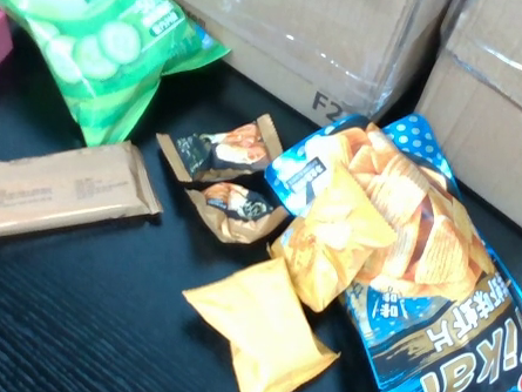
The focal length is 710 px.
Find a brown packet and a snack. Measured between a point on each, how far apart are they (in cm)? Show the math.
Brown packet: pixel (92, 184), depth ≈ 48.8 cm
Snack: pixel (201, 157), depth ≈ 50.4 cm
Gap in the image plane ≈ 7.6 cm
Depth gap = 50.4 - 48.8 = 1.6 cm
Total distance = √(gap in the image plane² + depth gap²) = √(7.6² + 1.6²) = 7.8 cm
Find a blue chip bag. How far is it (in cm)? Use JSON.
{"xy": [459, 346], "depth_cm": 43.4}
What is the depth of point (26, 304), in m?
0.453
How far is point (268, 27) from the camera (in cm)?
51.4
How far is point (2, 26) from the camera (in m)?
0.525
